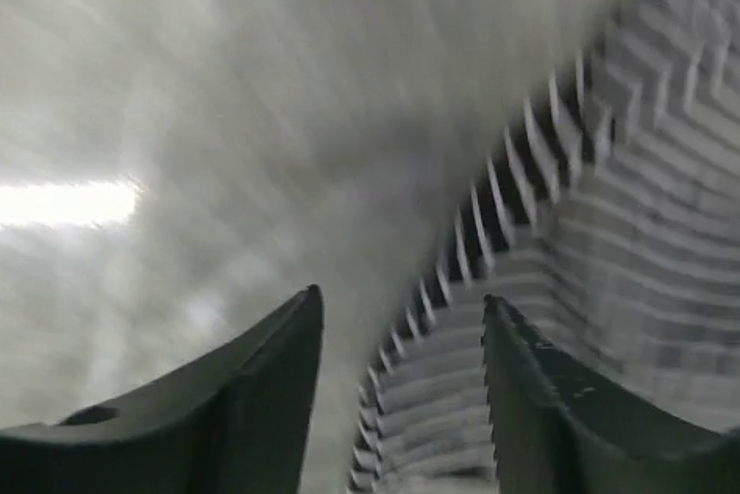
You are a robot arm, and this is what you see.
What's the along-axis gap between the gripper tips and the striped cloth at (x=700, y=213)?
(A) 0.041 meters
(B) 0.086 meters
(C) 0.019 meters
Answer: B
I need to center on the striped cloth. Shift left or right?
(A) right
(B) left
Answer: A
